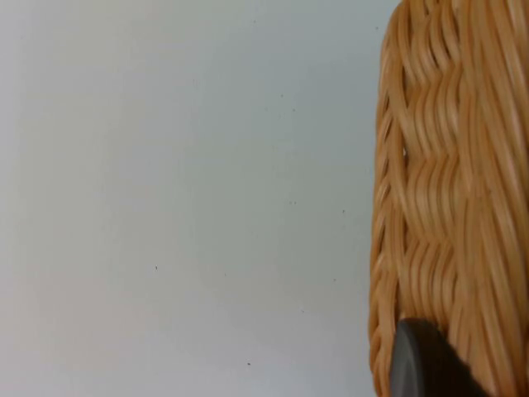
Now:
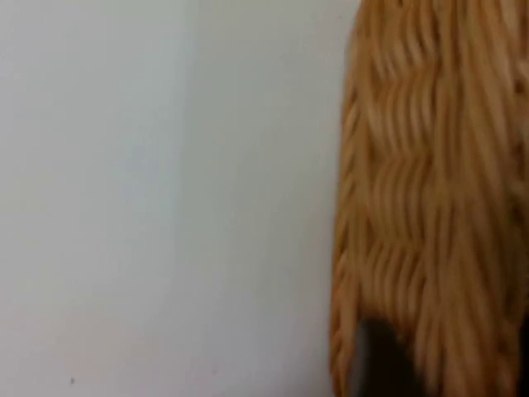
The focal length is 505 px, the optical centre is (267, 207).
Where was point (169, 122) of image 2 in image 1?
[193, 156]
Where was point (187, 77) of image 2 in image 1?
[202, 133]
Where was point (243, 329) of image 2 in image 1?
[236, 257]
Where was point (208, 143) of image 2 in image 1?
[214, 164]
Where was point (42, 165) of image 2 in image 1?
[137, 178]
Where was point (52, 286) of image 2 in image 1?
[143, 231]
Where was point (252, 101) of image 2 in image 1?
[237, 142]
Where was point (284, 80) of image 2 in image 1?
[255, 130]
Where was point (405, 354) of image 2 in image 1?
on the gripper
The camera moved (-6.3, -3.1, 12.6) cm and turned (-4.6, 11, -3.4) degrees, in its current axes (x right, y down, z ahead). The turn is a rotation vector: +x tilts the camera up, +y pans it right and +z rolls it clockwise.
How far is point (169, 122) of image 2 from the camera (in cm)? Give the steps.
Same point in image 1: (193, 156)
Lens distortion: small
Without the rotation = (193, 156) rotated by (4.6, -11, 3.4) degrees = (93, 103)
Disparity in x = 93 - 169 = -76 px
Pixels from centre = 93 - 267 = -174 px
Depth = (focal length * move right - pixels from centre * move ahead) / disparity = (505 * (-6.3) - (-174) * 12.6) / (-76) = (-3181.5 - (-2192.4)) / (-76) = -989.1 / (-76) = 13.0 cm
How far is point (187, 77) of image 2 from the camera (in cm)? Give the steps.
Same point in image 1: (202, 133)
Lens distortion: small
Without the rotation = (202, 133) rotated by (4.6, -11, 3.4) degrees = (104, 80)
Disparity in x = 104 - 187 = -83 px
Pixels from centre = 104 - 267 = -163 px
Depth = (focal length * move right - pixels from centre * move ahead) / disparity = (505 * (-6.3) - (-163) * 12.6) / (-83) = (-3181.5 - (-2053.8)) / (-83) = -1127.7 / (-83) = 13.6 cm
